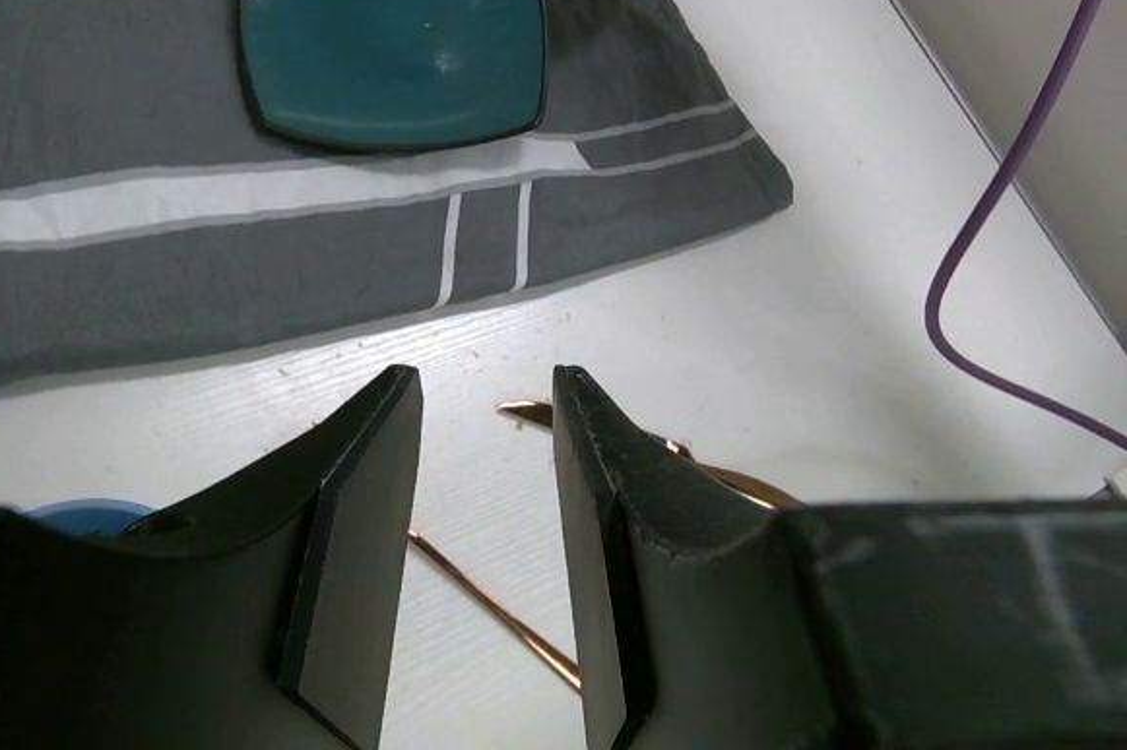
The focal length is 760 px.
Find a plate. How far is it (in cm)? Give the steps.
Location: (392, 31)
Edge pixels: (241, 17), (544, 17)
Size in the image = 544 - 241 = 303 px
Actual size ~ 19.0 cm
Distance = focal length * actual size / size in the image = 760 * 19.0 / 303 = 47.7 cm
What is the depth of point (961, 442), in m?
0.542
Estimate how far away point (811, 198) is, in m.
0.591
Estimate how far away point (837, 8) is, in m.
0.717
